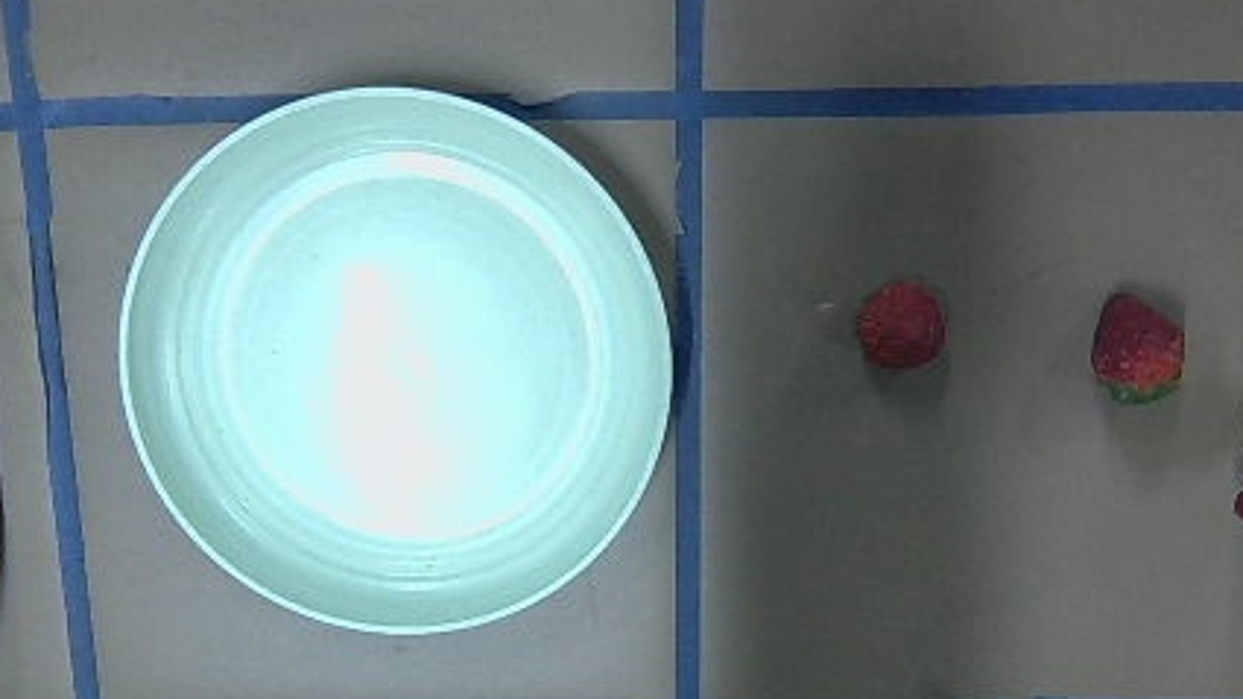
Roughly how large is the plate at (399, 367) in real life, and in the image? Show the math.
Physical size ≈ 19.5 cm
Edges: (121, 361), (671, 361)
Size in pixels = 671 - 121 = 550 px
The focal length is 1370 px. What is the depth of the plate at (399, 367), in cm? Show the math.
Depth = focal length × physical size / size in pixels = 1370 × 19.5 / 550 = 48.6 cm
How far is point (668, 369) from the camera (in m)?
0.482
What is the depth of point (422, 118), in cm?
47.2
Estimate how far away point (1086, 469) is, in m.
0.516
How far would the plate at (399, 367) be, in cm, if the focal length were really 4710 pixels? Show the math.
Depth = focal length × physical size / size in pixels = 4710 × 19.5 / 550 = 167.0 cm
